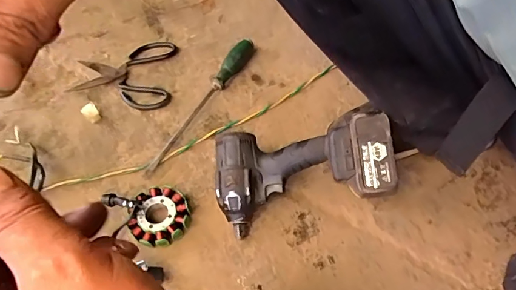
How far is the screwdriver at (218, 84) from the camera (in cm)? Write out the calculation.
Edges: (248, 39), (151, 173)
Real span across the line of sight ≈ 27.8 cm
Apparent span = sqrt((248 - 151)^2 + (173 - 39)^2) = 165 px
Focal length ≈ 410 px
Distance from the camera = focal length * real span / apparent span = 410 * 27.8 / 165 = 69.1 cm
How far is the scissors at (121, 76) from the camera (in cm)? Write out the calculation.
Edges: (68, 91), (169, 92)
Real span across the line of sight ≈ 18.0 cm
Apparent span = sqrt((169 - 68)^2 + (92 - 91)^2) = 101 px
Distance from the camera = focal length * real span / apparent span = 410 * 18.0 / 101 = 73.1 cm
